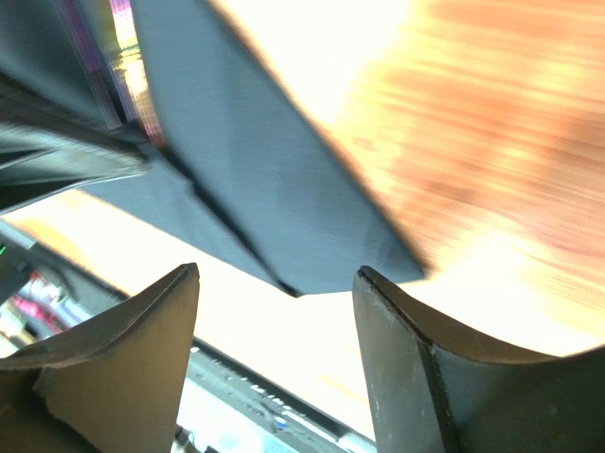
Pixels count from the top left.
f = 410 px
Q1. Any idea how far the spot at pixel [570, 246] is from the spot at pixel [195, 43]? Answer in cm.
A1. 12.9

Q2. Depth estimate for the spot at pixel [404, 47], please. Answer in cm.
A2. 10.1

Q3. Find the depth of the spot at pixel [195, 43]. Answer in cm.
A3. 13.2

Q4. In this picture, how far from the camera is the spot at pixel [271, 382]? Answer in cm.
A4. 35.5

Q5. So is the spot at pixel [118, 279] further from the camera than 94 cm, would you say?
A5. no

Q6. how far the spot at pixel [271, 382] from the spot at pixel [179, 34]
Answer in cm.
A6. 30.0

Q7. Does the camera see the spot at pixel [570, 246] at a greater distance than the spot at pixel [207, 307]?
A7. no

